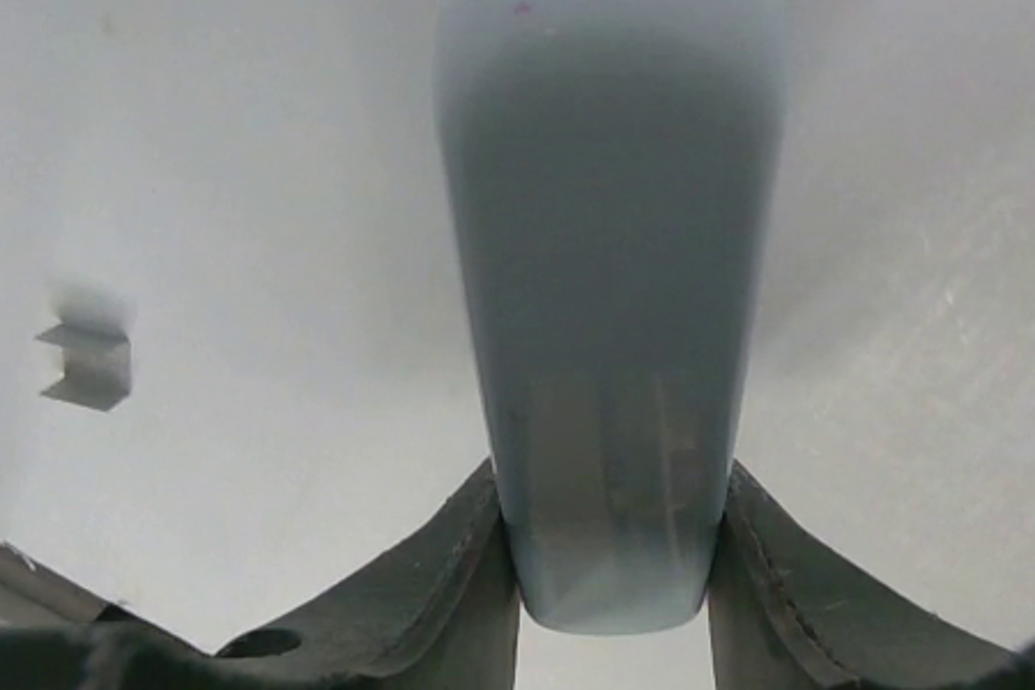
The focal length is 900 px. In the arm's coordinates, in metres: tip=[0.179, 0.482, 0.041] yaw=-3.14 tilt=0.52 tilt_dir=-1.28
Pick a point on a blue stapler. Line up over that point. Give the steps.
Blue stapler: pixel (610, 228)
Going straight down, the gripper lands at: (615, 471)
Gap right in the image ≈ 0.010 m
Gap up in the image ≈ 0.054 m
Image right, in the arm's axes = (cos(yaw), sin(yaw)) = (cos(-3.14), sin(-3.14)) = (-1.000, -0.002)
Image up, in the arm's axes = (-sin(yaw), cos(yaw)) = (0.002, -1.000)
Move = gap right × image right + gap up × image up = 0.010 × (-1.000, -0.002) + 0.054 × (0.002, -1.000) = (-0.010, -0.054) m
New position = tip + move = (0.179, 0.482) + (-0.010, -0.054) = (0.169, 0.428) m
Distance to move = √((-0.010)² + (-0.054)²) = 0.055 m
Lined up to begin with (within 0.02 m)? 0.055 ≥ 0.02, so no
